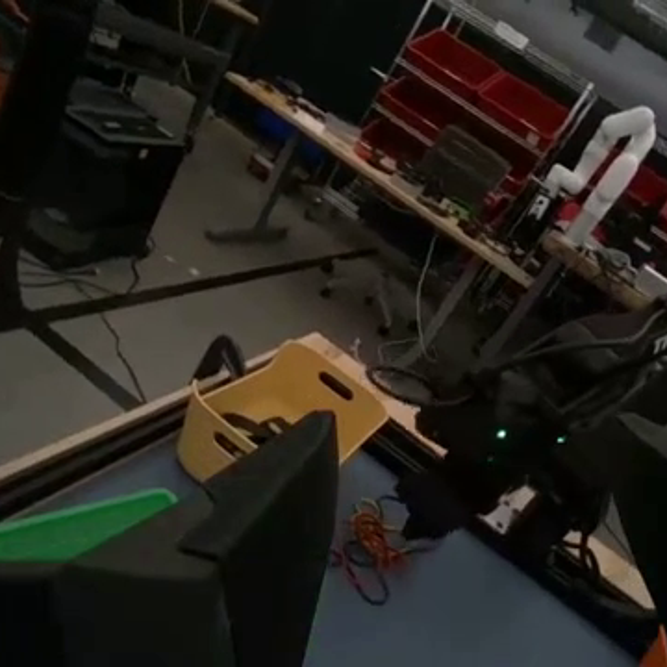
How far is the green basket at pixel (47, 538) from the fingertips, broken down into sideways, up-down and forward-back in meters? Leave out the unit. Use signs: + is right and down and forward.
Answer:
(-0.243, 0.185, 0.204)
